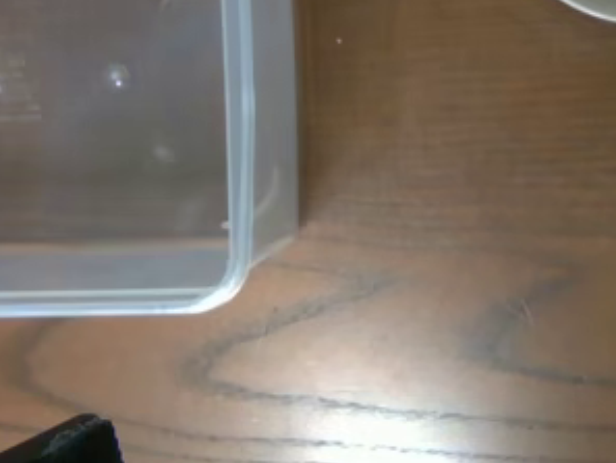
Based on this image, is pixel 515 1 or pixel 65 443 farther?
pixel 515 1

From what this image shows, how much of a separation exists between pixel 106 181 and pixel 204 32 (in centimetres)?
8.5

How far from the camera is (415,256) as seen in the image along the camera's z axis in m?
0.306

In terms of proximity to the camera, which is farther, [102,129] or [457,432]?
[102,129]

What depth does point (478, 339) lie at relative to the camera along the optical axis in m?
0.302

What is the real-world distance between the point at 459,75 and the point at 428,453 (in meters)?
0.176

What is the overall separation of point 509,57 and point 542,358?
0.136 meters

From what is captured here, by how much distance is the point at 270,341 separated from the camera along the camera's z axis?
0.330 meters

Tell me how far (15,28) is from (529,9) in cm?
24.0

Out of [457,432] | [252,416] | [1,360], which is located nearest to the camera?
[457,432]

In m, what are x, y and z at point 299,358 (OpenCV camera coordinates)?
(-0.002, 0.060, 0.327)

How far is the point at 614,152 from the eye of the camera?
276mm

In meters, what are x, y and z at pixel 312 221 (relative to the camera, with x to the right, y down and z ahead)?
(0.004, -0.005, 0.318)

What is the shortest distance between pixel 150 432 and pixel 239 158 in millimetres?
190

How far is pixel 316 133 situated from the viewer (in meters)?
0.314

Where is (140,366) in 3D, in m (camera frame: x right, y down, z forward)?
(-0.080, 0.066, 0.350)

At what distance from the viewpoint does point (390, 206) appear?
1.007 ft

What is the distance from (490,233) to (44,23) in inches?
9.07

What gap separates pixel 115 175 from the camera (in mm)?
340

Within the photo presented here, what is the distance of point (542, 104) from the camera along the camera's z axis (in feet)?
0.929

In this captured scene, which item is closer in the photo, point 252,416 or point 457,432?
point 457,432

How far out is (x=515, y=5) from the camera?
0.282 meters

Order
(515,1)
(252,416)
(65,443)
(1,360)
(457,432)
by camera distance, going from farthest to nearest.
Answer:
(1,360)
(252,416)
(457,432)
(515,1)
(65,443)
